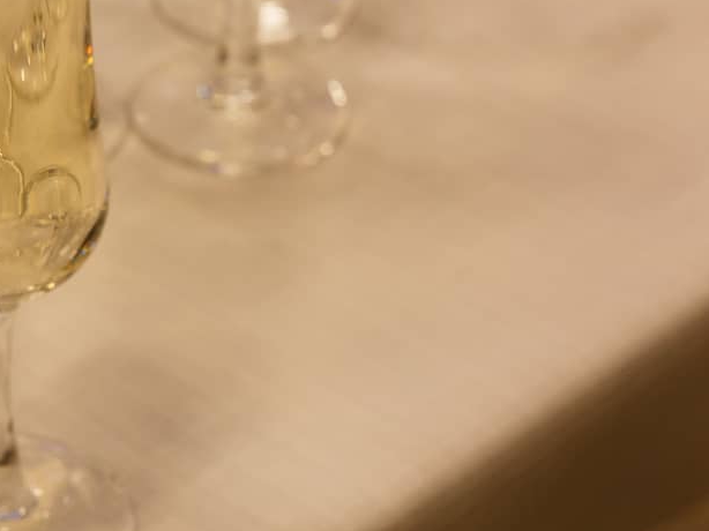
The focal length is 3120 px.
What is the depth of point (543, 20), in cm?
80.9
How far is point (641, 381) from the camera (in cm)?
69.4
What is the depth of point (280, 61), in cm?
80.5
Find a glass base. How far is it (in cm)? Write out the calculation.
Pixel: (241, 121)
Endpoints: (134, 114), (346, 121)
Span in the image = sqrt((346 - 134)^2 + (121 - 114)^2) = 212 px
Actual span ≈ 5.3 cm
Distance from the camera = focal length * actual span / span in the image = 3120 * 5.3 / 212 = 78.0 cm
